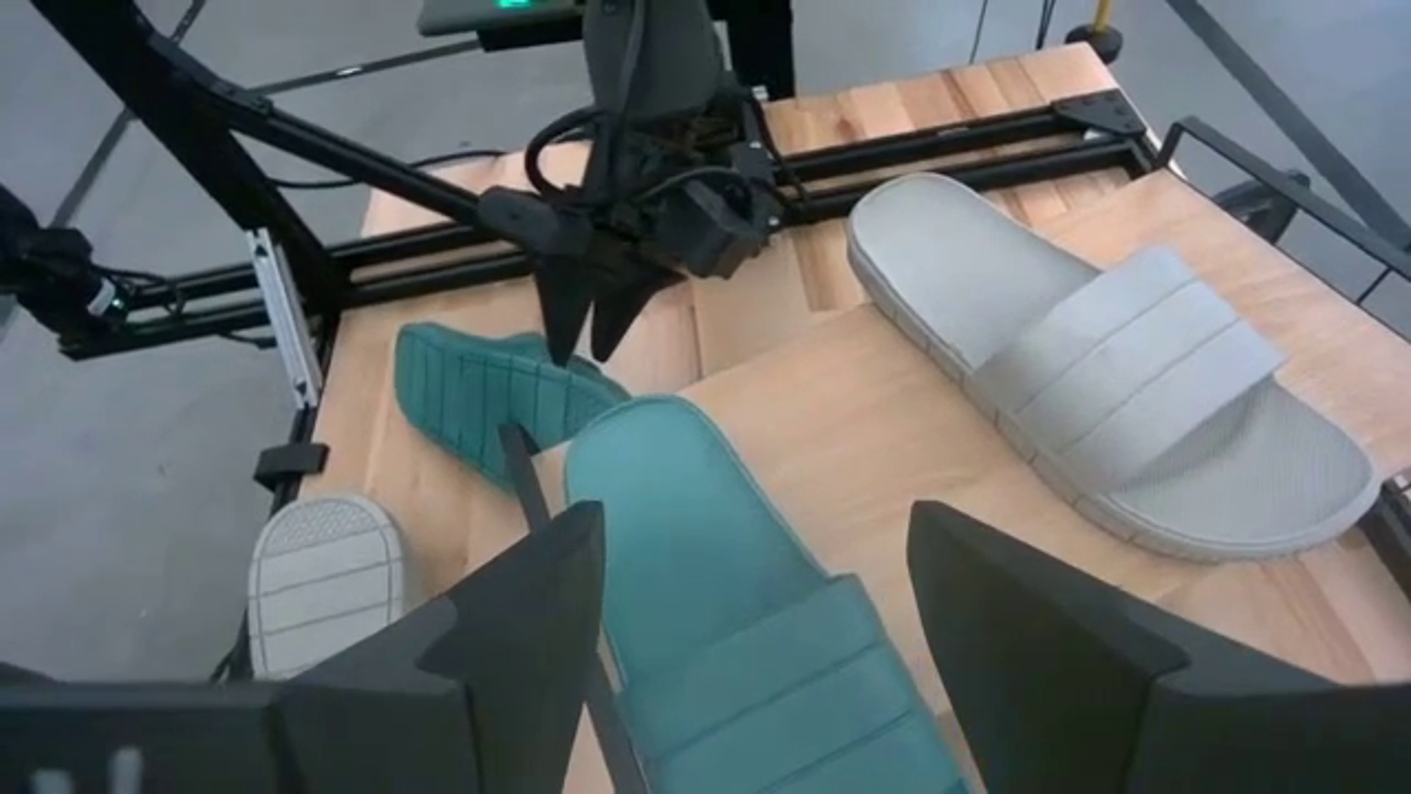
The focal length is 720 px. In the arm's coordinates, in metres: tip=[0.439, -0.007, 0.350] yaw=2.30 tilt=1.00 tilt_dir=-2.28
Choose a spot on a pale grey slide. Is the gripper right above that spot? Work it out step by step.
Pale grey slide: pixel (1114, 367)
Where the gripper would land: (826, 731)
Offset right in the image: about 0.128 m
Offset up in the image: about 0.133 m
Image right, in the arm's axes = (cos(yaw), sin(yaw)) = (cos(2.30), sin(2.30)) = (-0.666, 0.746)
Image up, in the arm's axes = (-sin(yaw), cos(yaw)) = (-0.746, -0.666)
Move = offset right * image right + offset up * image up = 0.128 * (-0.666, 0.746) + 0.133 * (-0.746, -0.666) = (-0.184, 0.007) m
New position = tip + move = (0.439, -0.007) + (-0.184, 0.007) = (0.255, 0.000) m
Length of the move = sqrt((-0.184)^2 + 0.007^2) = 0.184 m
Lined up (within 0.02 m)? 0.184 >= 0.02, so no
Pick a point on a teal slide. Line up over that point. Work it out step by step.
Teal slide: pixel (772, 704)
Where the gripper would land: (826, 731)
Offset right in the image: about -0.016 m
Offset up in the image: about 0.009 m
Image right, in the arm's axes = (cos(yaw), sin(yaw)) = (cos(2.30), sin(2.30)) = (-0.666, 0.746)
Image up, in the arm's axes = (-sin(yaw), cos(yaw)) = (-0.746, -0.666)
Move = offset right * image right + offset up * image up = -0.016 * (-0.666, 0.746) + 0.009 * (-0.746, -0.666) = (0.004, -0.018) m
New position = tip + move = (0.439, -0.007) + (0.004, -0.018) = (0.443, -0.025) m
Length of the move = sqrt(0.004^2 + (-0.018)^2) = 0.018 m
Lined up already (within 0.02 m)? 0.018 < 0.02, so yes
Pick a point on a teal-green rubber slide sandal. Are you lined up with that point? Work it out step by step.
Teal-green rubber slide sandal: pixel (477, 382)
Where the gripper would land: (826, 731)
Offset right in the image: about -0.231 m
Offset up in the image: about 0.263 m
Image right, in the arm's axes = (cos(yaw), sin(yaw)) = (cos(2.30), sin(2.30)) = (-0.666, 0.746)
Image up, in the arm's axes = (-sin(yaw), cos(yaw)) = (-0.746, -0.666)
Move = offset right * image right + offset up * image up = -0.231 * (-0.666, 0.746) + 0.263 * (-0.746, -0.666) = (-0.042, -0.347) m
New position = tip + move = (0.439, -0.007) + (-0.042, -0.347) = (0.397, -0.354) m
Length of the move = sqrt((-0.042)^2 + (-0.347)^2) = 0.350 m
Lined up (within 0.02 m)? 0.350 >= 0.02, so no
